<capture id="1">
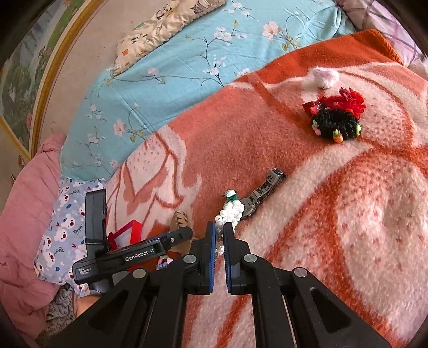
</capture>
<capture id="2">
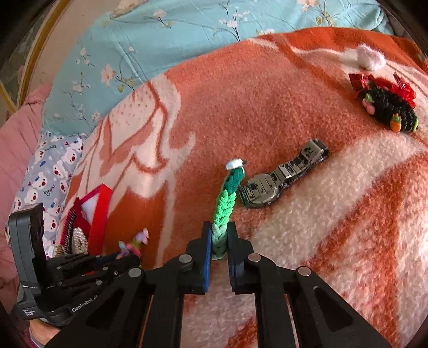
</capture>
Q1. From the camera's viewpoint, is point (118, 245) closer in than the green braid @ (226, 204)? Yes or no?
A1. No.

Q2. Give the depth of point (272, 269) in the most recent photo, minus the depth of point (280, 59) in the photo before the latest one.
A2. -25.1cm.

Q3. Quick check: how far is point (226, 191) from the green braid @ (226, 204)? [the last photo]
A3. About 1.0cm.

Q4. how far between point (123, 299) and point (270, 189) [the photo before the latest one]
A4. About 19.2cm.

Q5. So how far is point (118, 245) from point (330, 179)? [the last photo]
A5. About 27.8cm.

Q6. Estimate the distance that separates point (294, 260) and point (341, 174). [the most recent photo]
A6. About 7.4cm.

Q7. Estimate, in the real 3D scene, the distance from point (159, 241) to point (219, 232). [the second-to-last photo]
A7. About 8.3cm.

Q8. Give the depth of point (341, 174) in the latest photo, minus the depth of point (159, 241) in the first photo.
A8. -6.9cm.

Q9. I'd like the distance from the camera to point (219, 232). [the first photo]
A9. About 12.7cm.

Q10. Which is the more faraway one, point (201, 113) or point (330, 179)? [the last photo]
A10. Point (201, 113).

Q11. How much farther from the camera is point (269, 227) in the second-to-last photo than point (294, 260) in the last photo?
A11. 8.4cm.

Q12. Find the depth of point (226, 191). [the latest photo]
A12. About 12.6cm.

